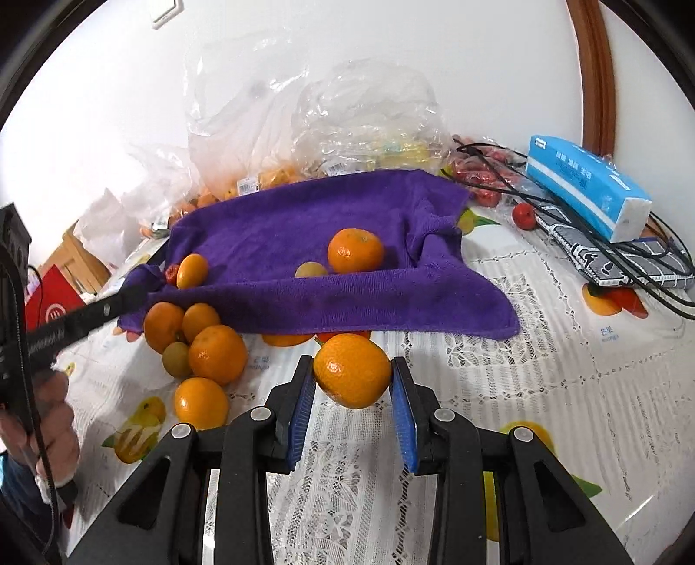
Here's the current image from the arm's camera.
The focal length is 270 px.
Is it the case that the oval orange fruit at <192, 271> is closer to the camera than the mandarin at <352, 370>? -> no
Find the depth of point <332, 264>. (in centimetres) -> Its depth is about 20.1 cm.
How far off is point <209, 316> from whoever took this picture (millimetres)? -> The camera is 175 mm from point <209, 316>.
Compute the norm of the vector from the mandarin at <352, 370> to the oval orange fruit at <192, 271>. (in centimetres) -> Best guess: 21.4 cm.
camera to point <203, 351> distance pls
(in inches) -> It's about 5.8 in away.
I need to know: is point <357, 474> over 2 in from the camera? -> yes
